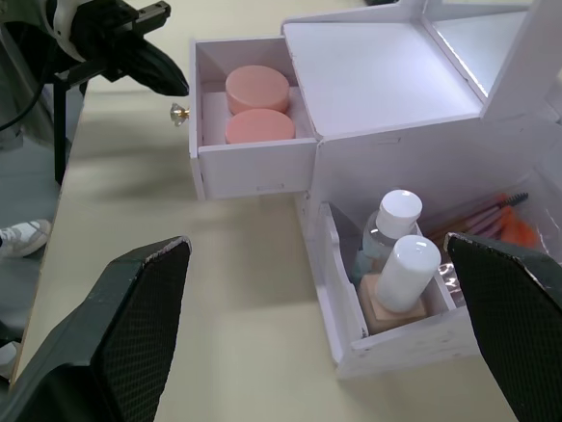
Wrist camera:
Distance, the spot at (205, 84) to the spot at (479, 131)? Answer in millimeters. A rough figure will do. Roughly 226 mm
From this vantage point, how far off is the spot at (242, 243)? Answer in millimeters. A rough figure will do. Roughly 331 mm
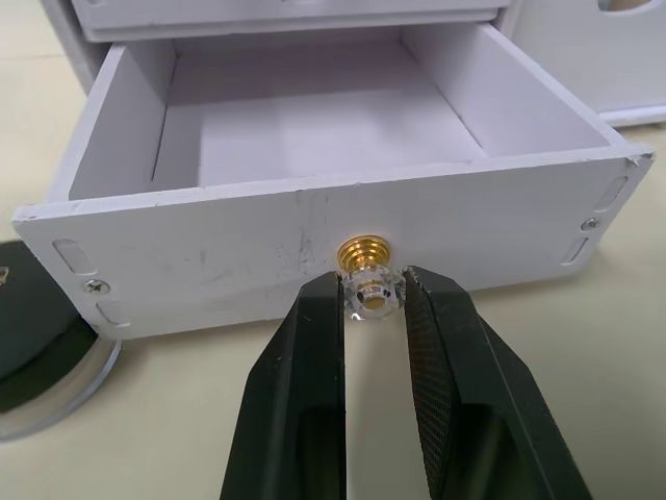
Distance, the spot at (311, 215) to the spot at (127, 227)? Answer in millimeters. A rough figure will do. Roughly 38 mm
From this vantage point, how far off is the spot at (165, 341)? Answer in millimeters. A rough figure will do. Roughly 120 mm
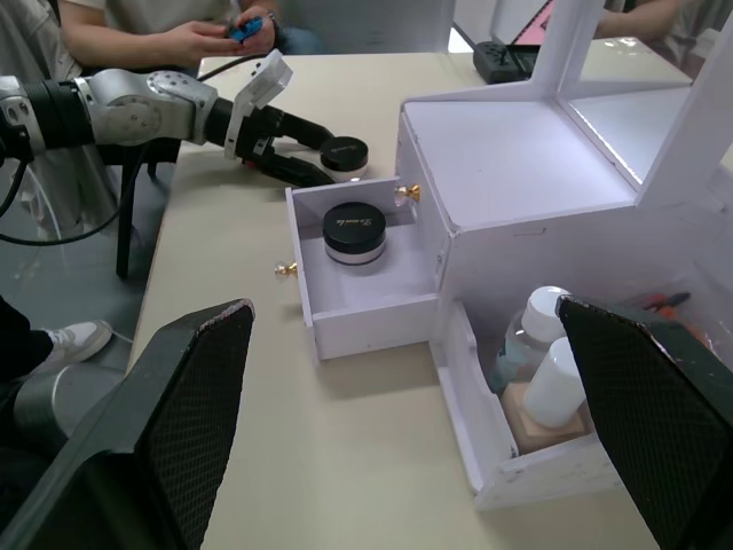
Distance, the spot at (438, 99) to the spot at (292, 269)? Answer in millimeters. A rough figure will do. Roughly 179 mm
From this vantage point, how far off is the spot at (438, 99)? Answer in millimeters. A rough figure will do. Roughly 363 mm
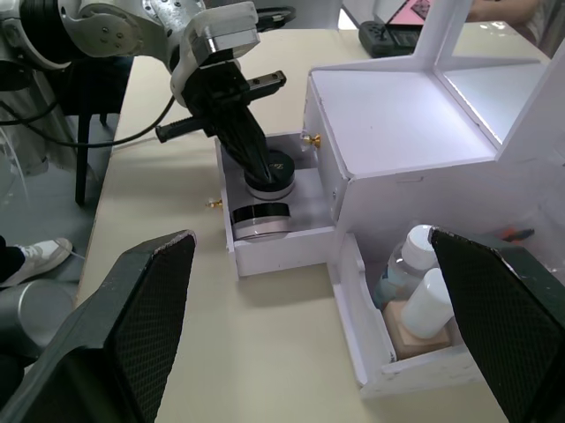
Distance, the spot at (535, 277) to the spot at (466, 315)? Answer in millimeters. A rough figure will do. Roughly 22 mm
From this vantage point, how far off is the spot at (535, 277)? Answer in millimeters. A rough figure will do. Roughly 68 mm
